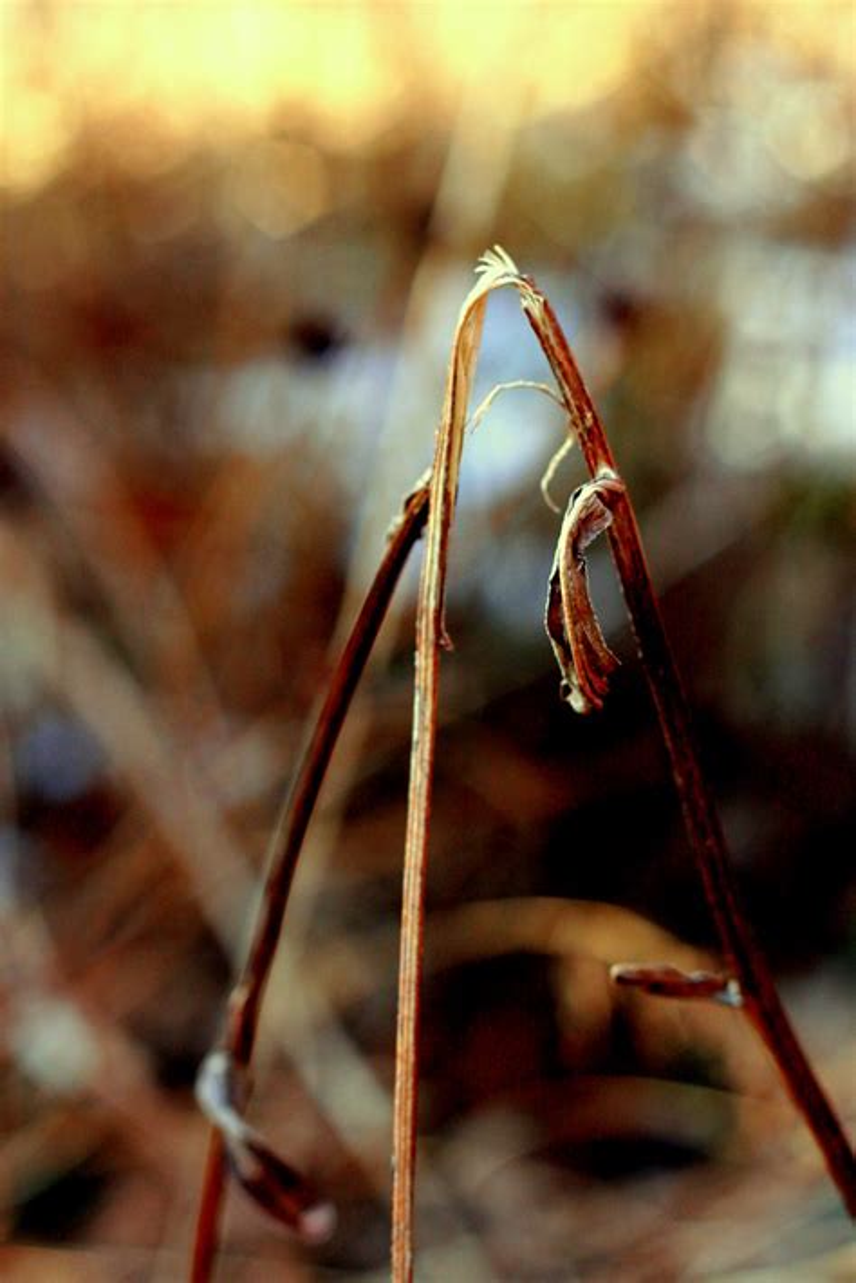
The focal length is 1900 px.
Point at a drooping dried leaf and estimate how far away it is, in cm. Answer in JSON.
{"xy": [260, 1155], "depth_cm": 28.5}
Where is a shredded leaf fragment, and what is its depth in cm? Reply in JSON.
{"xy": [576, 599], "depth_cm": 21.8}
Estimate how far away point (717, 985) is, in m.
0.262
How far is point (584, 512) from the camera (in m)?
0.218
